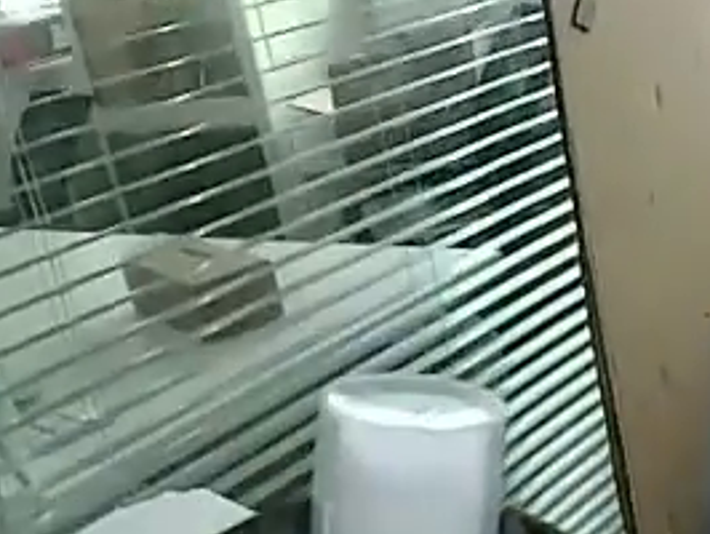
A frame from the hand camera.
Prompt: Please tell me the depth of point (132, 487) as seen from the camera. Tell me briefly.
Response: Point (132, 487) sits about 0.842 metres away.

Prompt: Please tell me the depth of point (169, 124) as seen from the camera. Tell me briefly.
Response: Point (169, 124) sits about 0.846 metres away.

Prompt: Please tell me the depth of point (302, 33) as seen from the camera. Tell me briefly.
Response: Point (302, 33) sits about 0.913 metres away.

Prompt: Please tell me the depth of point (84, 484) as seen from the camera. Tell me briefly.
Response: Point (84, 484) sits about 0.817 metres away.

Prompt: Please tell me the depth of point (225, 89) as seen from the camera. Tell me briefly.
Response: Point (225, 89) sits about 0.874 metres away.

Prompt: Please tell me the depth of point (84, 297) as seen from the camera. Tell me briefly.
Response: Point (84, 297) sits about 0.812 metres away.

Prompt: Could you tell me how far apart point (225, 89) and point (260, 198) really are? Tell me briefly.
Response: Around 0.083 metres.

